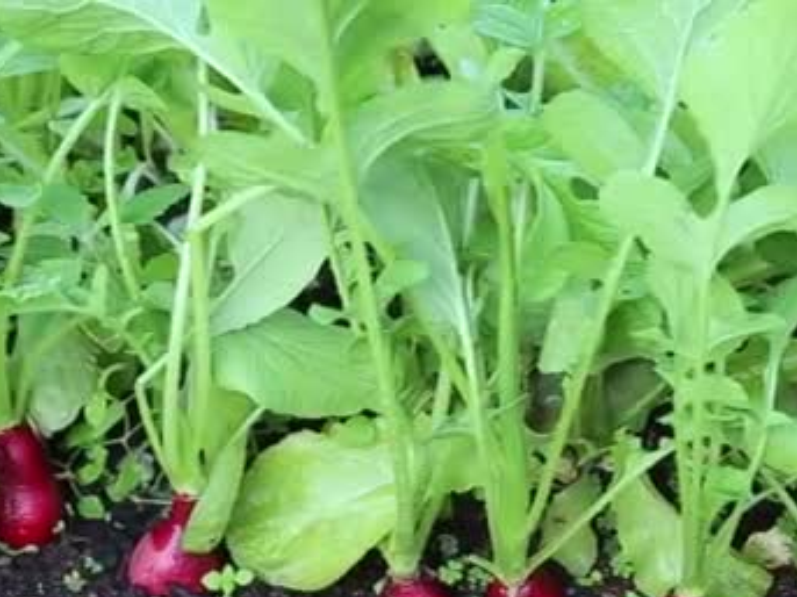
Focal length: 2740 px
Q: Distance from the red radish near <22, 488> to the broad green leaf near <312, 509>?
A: 0.114 m
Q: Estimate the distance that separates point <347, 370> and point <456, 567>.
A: 0.103 m
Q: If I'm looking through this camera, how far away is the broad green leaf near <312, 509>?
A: 0.993 m
